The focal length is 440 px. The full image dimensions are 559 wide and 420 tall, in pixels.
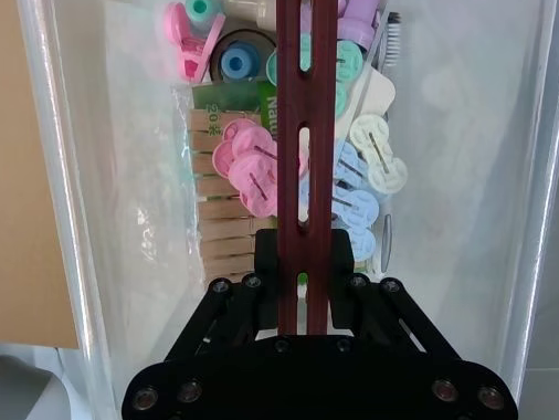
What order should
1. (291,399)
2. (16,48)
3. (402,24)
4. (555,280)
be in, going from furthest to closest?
(555,280)
(16,48)
(402,24)
(291,399)

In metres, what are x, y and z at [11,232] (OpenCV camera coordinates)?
(-0.270, 0.023, 0.429)

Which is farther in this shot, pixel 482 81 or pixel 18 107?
pixel 18 107

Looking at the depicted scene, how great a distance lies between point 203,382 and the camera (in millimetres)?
112

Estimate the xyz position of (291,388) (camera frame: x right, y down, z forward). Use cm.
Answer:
(0.3, 4.5, 11.1)

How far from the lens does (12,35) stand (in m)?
0.336

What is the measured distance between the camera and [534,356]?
1206 millimetres

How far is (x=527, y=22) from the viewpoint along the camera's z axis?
28.9 centimetres

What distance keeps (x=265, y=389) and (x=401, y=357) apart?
1.51 inches

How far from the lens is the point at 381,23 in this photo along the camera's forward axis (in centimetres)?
28.7

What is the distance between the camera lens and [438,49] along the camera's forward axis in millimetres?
305

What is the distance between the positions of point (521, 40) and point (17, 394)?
651 mm

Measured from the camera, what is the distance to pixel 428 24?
0.975 ft

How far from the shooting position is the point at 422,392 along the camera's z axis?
11.0 centimetres

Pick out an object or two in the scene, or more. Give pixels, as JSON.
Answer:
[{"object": "handle", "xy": [304, 100]}]
